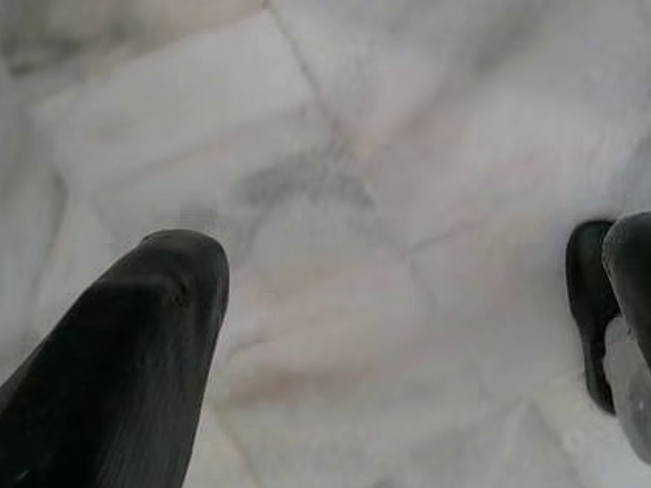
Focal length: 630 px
Q: From where the camera stands, is point (591,2) or point (206,10) closer? Format: JSON
A: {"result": "point (591,2)"}
Q: How far would I have to move to get from point (76,213) to point (76,76) in a straight line in inches? Format: JSON
A: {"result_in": 6.0}
Q: please estimate depth for point (20,202)
[inches] Format: JSON
A: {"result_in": 29.5}
Q: What is the depth value of point (295,42) in inches? Format: JSON
A: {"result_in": 25.4}
Q: camera to point (76,213) distance pls
[inches] Format: JSON
A: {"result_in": 28.6}
